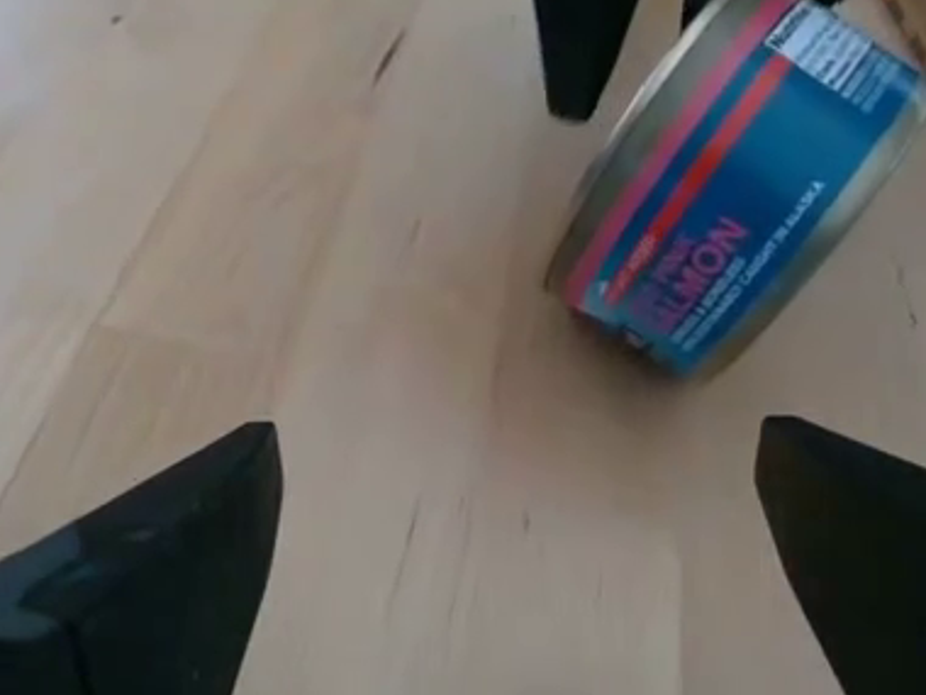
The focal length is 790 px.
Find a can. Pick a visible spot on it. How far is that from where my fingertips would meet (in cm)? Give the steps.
Where the fingertips would meet: at (526, 470), depth ≈ 10.9 cm
Can: at (776, 115), depth ≈ 14.6 cm
Ahead = object depth - fingertip depth = 14.6 - 10.9 = 3.7 cm
Right of the fingertips ≈ 5.0 cm
Down from the fingertips ≈ -5.9 cm
Total distance = √(ahead² + right² + down²) = √(3.7² + 5.0² + (-5.9)²) = 8.6 cm
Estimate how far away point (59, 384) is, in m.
0.178
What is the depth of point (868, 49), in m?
0.152
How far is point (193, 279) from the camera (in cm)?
20.0
